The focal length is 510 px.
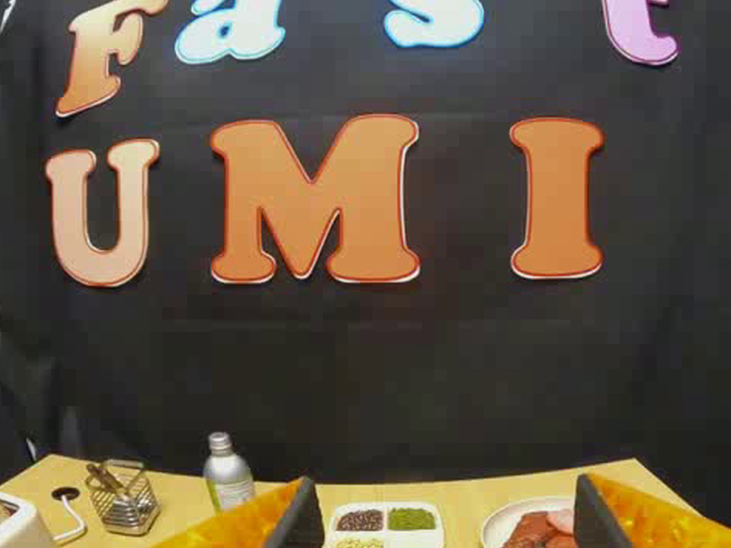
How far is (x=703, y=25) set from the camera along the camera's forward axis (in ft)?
2.429

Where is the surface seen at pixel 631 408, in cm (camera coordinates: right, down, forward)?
(48.9, 29.3, 82.4)

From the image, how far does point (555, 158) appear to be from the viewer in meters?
0.808

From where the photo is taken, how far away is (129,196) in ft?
3.058

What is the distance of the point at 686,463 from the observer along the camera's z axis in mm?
785

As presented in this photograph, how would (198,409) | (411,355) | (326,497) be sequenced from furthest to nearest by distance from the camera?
(198,409) → (411,355) → (326,497)

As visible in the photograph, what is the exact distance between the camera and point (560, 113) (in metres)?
0.802

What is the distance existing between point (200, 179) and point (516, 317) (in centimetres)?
64.1

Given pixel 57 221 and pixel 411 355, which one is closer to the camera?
pixel 411 355

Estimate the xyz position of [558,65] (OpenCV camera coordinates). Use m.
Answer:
(0.334, -0.438, 0.796)

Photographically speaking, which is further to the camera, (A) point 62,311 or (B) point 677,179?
(A) point 62,311

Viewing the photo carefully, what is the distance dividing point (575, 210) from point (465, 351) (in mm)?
339

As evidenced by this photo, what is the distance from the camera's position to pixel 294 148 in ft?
2.834

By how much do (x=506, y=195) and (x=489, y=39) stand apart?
339mm

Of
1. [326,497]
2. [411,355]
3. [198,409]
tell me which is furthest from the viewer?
[198,409]

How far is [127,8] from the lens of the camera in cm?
92.0

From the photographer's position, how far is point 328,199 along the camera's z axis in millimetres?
859

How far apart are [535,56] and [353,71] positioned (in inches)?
13.03

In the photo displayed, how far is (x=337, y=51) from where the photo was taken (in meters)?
0.847

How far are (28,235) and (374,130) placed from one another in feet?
2.815

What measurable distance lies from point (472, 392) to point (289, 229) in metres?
0.458

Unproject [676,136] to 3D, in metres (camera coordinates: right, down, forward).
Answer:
(0.560, -0.298, 0.774)
